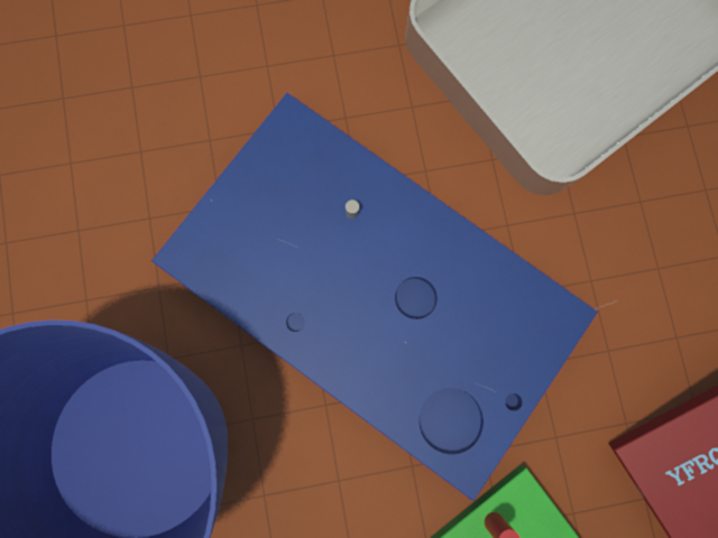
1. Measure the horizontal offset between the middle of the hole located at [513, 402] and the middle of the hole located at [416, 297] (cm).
7.3
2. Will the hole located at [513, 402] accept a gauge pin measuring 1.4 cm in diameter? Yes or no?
No
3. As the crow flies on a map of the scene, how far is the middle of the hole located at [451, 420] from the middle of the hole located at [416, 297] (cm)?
6.5
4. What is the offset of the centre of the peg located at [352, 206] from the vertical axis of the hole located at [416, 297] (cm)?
5.7
